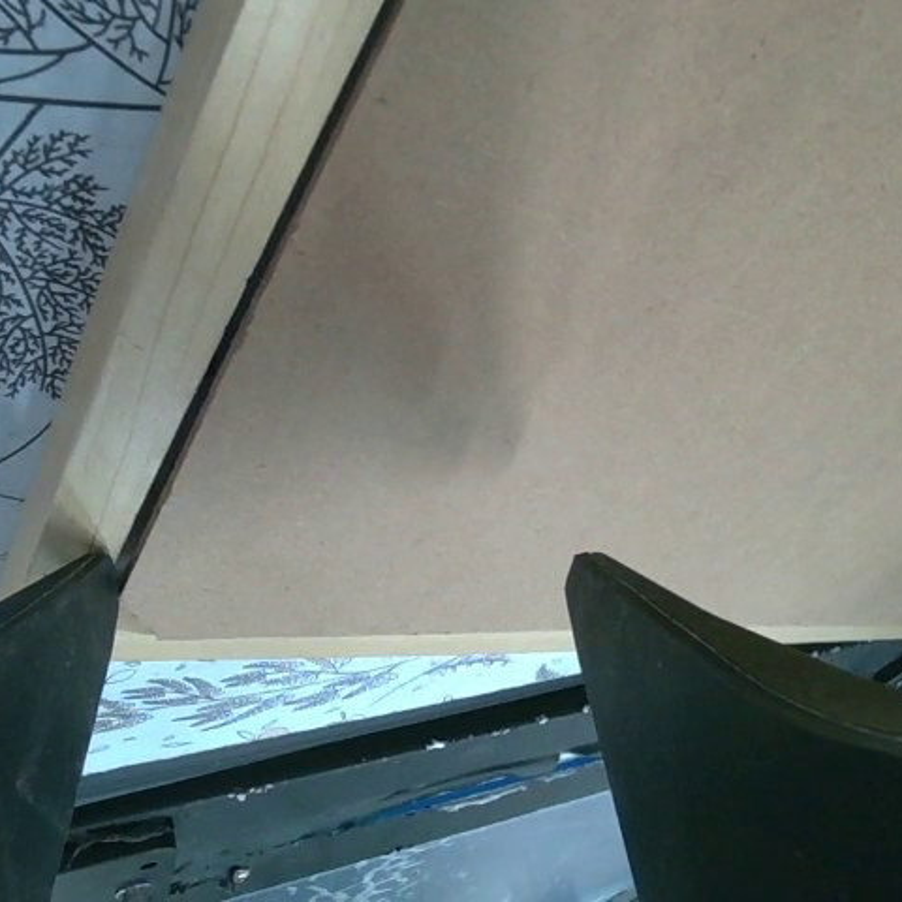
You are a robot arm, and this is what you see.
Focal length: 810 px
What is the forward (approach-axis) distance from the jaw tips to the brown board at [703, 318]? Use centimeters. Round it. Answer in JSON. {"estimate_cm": 4}
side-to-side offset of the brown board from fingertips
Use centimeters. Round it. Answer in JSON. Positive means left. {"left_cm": -7}
